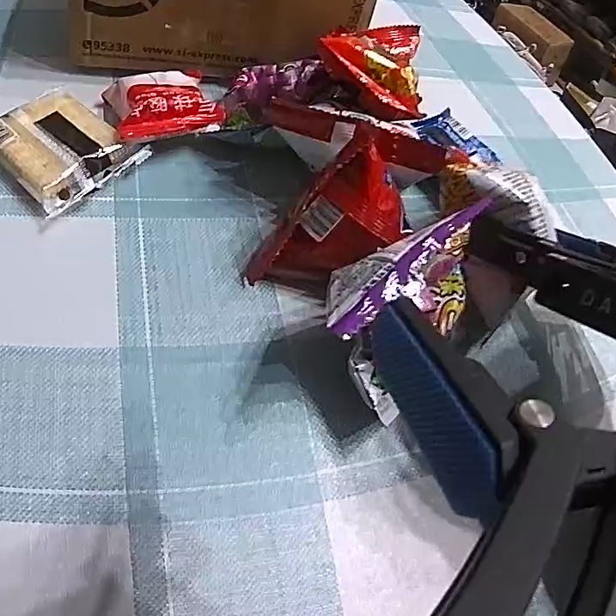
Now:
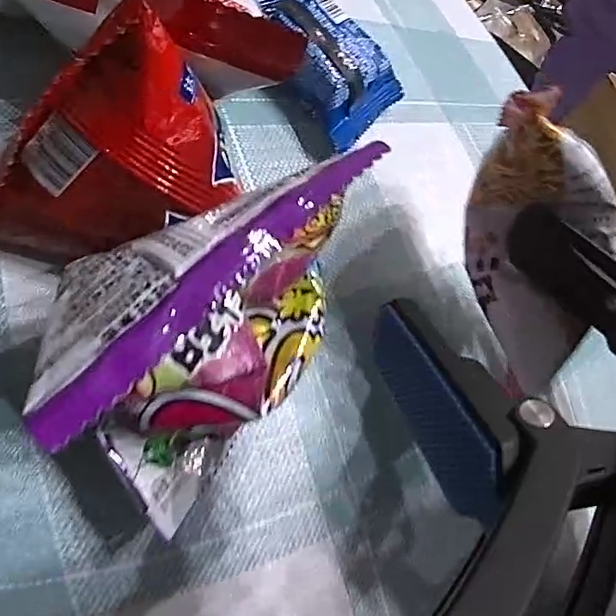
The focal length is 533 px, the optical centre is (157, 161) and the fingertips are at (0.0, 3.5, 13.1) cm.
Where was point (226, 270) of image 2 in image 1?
[410, 257]
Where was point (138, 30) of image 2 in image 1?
[365, 151]
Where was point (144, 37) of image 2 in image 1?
[368, 154]
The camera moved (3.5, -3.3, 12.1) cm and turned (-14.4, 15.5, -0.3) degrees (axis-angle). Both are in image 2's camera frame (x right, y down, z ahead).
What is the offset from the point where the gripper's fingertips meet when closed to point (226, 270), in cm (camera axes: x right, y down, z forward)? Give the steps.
In image 1: (410, 257)
Lens distortion: too large to triangulate
Depth by eye ≈ 11.5 cm
Right of the camera = (x − centre x) × depth / focal length = (226 − 157) × 11.5 / 533 = 1.5 cm
Down from the camera = (y − centre y) × depth / focal length = (270 − 161) × 11.5 / 533 = 2.4 cm
Offset = (right, down, depth) − fingertips = (1.5, 2.4, 11.5) − (0.0, 3.5, 13.1) = (1.5, -1.1, -1.6) cm
Between the fingers? maybe
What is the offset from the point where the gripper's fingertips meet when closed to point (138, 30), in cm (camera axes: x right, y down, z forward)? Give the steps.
In image 1: (365, 151)
Lens distortion: too large to triangulate
Depth by eye ≈ 13.8 cm
Right of the camera = (x − centre x) × depth / focal length = (138 − 157) × 13.8 / 533 = -0.5 cm
Down from the camera = (y − centre y) × depth / focal length = (30 − 161) × 13.8 / 533 = -3.4 cm
Offset = (right, down, depth) − fingertips = (-0.5, -3.4, 13.8) − (0.0, 3.5, 13.1) = (-0.5, -6.9, 0.7) cm
Between the fingers? no
